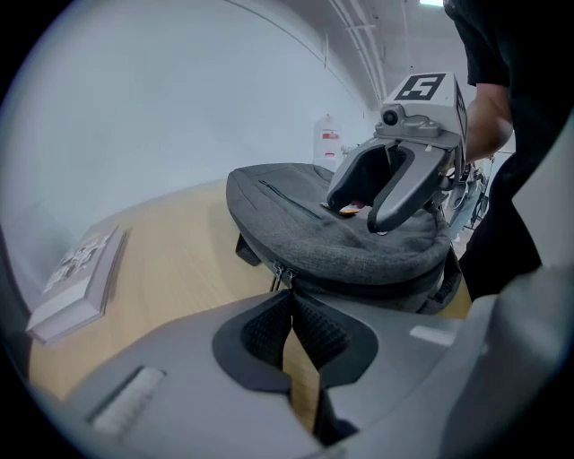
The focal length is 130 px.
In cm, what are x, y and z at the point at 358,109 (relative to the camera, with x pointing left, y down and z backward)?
(-143.8, -238.2, -208.0)

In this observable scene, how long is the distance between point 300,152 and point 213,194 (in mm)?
1059

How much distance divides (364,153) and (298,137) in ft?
4.050

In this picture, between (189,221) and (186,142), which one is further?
(186,142)

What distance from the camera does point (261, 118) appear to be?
0.785m

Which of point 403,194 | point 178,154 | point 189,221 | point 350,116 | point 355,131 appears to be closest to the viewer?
point 403,194

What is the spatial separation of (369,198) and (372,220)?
0.253ft

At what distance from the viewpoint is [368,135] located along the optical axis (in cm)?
299.8

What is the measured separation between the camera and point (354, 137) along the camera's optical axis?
87.99 inches

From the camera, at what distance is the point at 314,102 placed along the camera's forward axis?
1113mm

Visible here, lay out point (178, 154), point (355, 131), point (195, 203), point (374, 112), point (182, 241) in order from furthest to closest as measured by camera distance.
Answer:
point (374, 112)
point (355, 131)
point (178, 154)
point (195, 203)
point (182, 241)

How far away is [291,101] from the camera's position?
2.954ft

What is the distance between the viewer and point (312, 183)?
12.77 inches

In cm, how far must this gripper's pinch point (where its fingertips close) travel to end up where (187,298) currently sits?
11.9

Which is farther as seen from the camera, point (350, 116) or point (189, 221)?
point (350, 116)

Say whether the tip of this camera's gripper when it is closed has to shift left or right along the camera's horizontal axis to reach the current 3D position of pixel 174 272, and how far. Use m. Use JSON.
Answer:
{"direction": "left", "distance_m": 0.158}

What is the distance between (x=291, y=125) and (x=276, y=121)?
0.190 meters

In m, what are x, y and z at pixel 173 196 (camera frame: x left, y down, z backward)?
(0.484, -0.123, -0.467)

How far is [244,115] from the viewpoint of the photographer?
68.5 cm

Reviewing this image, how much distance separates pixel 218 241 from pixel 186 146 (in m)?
0.663

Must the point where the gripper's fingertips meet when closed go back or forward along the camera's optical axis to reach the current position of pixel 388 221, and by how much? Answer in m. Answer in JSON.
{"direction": "back", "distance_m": 0.024}

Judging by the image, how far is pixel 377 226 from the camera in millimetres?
90

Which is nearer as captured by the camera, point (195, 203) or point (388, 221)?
point (388, 221)

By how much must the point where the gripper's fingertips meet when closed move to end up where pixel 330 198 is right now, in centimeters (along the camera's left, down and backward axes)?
(-3.6, -8.2, -2.5)

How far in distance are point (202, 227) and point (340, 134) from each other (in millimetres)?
1563

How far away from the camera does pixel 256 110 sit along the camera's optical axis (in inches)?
28.63

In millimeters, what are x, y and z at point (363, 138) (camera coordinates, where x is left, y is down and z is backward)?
(-1854, -2147, -2732)
